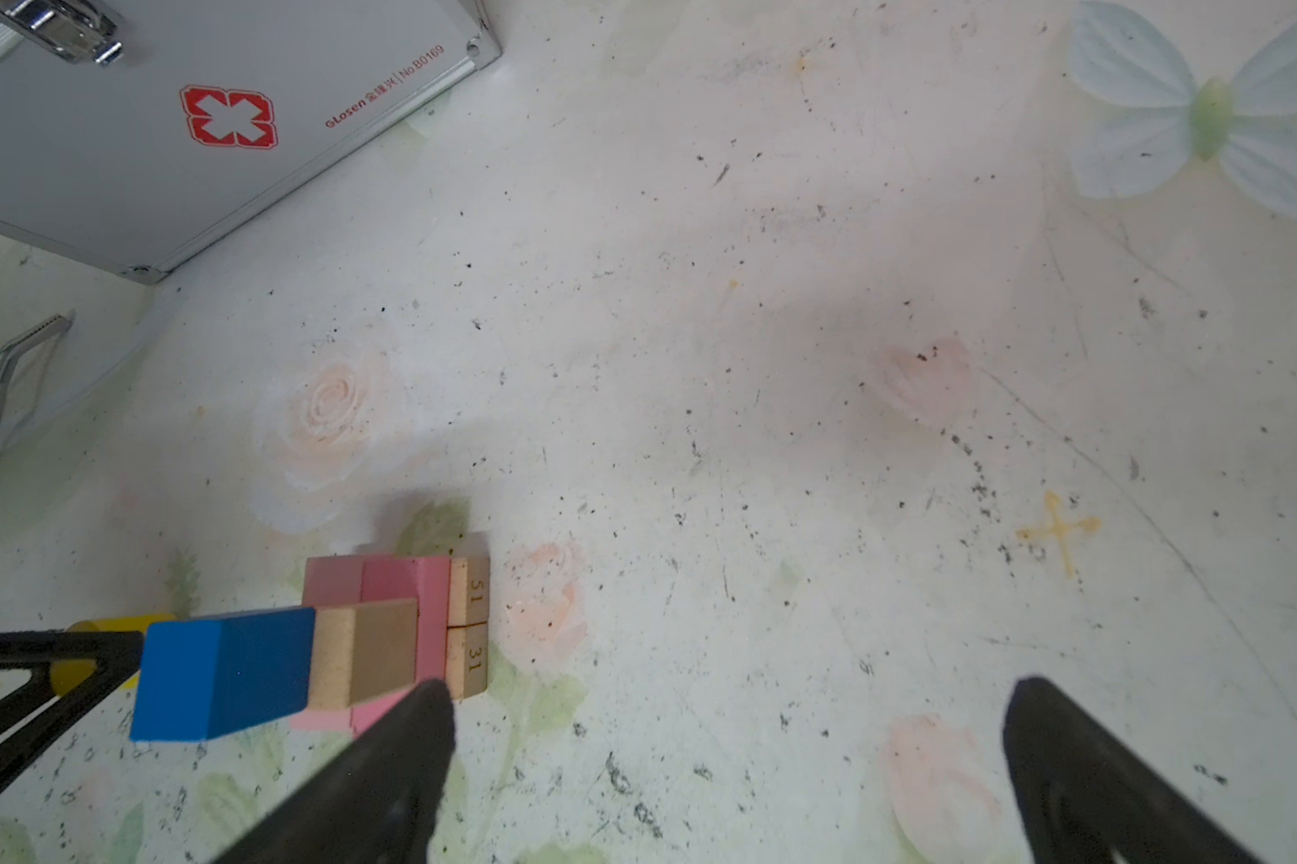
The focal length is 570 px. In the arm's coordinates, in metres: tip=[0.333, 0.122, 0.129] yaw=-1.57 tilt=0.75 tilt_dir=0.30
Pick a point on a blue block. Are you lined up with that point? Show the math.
Blue block: at (220, 668)
Where the gripper would land if lowered vertically: (813, 615)
Error right in the picture ≈ -0.158 m
Error up in the picture ≈ -0.006 m
Picture right, in the arm's axes = (cos(yaw), sin(yaw)) = (cos(-1.57), sin(-1.57)) = (0.001, -1.000)
Picture up, in the arm's axes = (-sin(yaw), cos(yaw)) = (1.000, 0.001)
Move = error right × picture right + error up × picture up = -0.158 × (0.001, -1.000) + (-0.006) × (1.000, 0.001) = (-0.006, 0.158) m
New position = tip + move = (0.333, 0.122) + (-0.006, 0.158) = (0.327, 0.280) m
Length of the move = √((-0.006)² + 0.158²) = 0.158 m
Lined up (within 0.02 m)? 0.158 ≥ 0.02, so no
